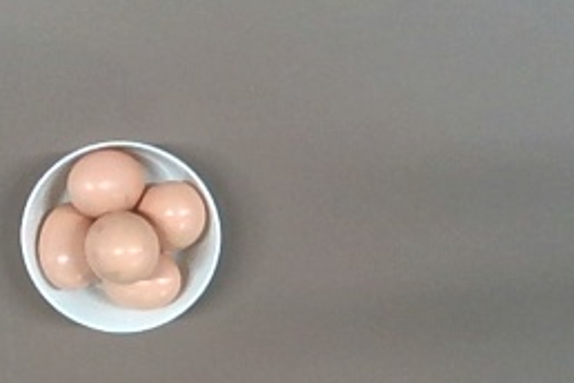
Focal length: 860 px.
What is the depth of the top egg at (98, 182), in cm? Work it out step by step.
Real size ≈ 4.6 cm
Edges: (67, 190), (143, 173)
Apparent size = √((143 - 67)² + (190 - 173)²) = 78 px
Distance = focal length · real size / apparent size = 860 · 4.6 / 78 = 50.7 cm
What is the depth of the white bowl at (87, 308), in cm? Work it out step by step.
Real size ≈ 12.0 cm
Edges: (24, 220), (219, 253)
Apparent size = √((219 - 24)² + (253 - 220)²) = 198 px
Distance = focal length · real size / apparent size = 860 · 12.0 / 198 = 52.1 cm
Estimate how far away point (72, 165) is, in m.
0.530
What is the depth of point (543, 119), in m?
0.551
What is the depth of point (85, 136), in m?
0.548
